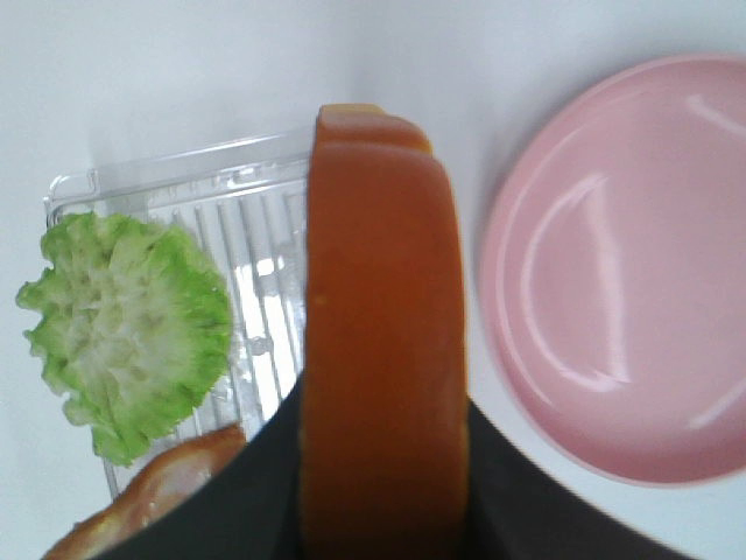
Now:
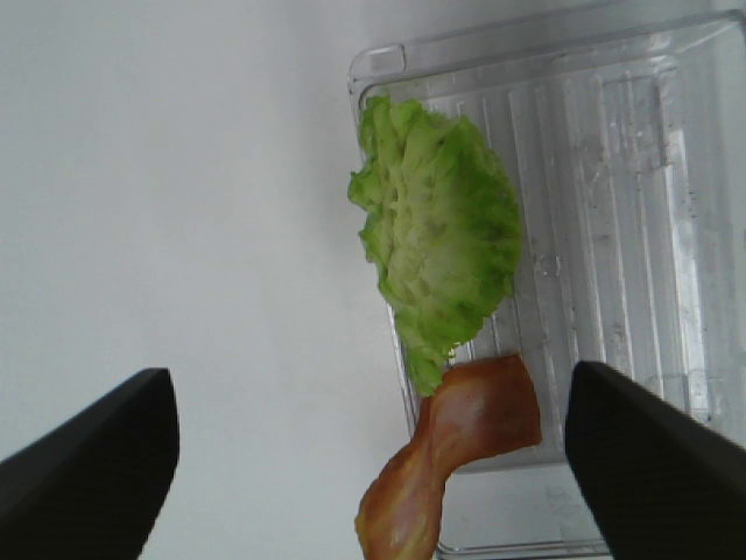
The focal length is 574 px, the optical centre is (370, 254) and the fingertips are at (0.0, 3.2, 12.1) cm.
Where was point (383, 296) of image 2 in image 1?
[47, 384]
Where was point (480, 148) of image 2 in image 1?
[191, 250]
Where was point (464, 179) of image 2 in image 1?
[178, 276]
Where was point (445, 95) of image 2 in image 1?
[164, 205]
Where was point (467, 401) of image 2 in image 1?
[194, 472]
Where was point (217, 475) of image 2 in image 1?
out of view
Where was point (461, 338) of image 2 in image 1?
[180, 415]
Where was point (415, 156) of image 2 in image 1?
[126, 260]
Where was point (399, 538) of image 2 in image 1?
out of view
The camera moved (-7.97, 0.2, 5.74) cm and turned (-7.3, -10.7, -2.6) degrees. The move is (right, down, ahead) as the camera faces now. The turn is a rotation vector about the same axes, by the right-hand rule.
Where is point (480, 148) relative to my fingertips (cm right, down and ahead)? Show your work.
Match in image 1: (191, 250)
Lens distortion: small
Without the rotation = (191, 250) rotated by (7.3, 10.7, 2.6) degrees = (304, 172)
Parallax in x = 304 - 480 = -176 px
Pixels from centre = 304 - 370 = -66 px
Depth = (focal length · move right - pixels from centre · move ahead) / parallax = (574 · (-7.97) - (-66) · 5.74) / (-176) = (-4574.78 - (-378.84)) / (-176) = -4195.94 / (-176) = 23.8 cm
Right of the camera = (x - centre x) · depth / focal length = (480 - 370) · 23.8 / 574 = 4.6 cm
Down from the camera = (y - centre y) · depth / focal length = (148 - 254) · 23.8 / 574 = -4.4 cm
Offset = (right, down, depth) - fingertips = (4.6, -4.4, 23.8) - (0.0, 3.2, 12.1) = (4.6, -7.6, 11.7) cm
Is that point where the fingertips would close? no
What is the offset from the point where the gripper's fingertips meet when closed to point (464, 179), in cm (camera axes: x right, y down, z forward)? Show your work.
Match in image 1: (178, 276)
Lens distortion: small
Without the rotation = (178, 276) rotated by (7.3, 10.7, 2.6) degrees = (292, 197)
Parallax in x = 292 - 464 = -172 px
Pixels from centre = 292 - 370 = -78 px
Depth = (focal length · move right - pixels from centre · move ahead) / parallax = (574 · (-7.97) - (-78) · 5.74) / (-172) = (-4574.78 - (-447.72)) / (-172) = -4127.06 / (-172) = 24.0 cm
Right of the camera = (x - centre x) · depth / focal length = (464 - 370) · 24.0 / 574 = 3.9 cm
Down from the camera = (y - centre y) · depth / focal length = (179 - 254) · 24.0 / 574 = -3.1 cm
Offset = (right, down, depth) - fingertips = (3.9, -3.1, 24.0) - (0.0, 3.2, 12.1) = (3.9, -6.3, 11.9) cm
Is that point where the fingertips would close? no
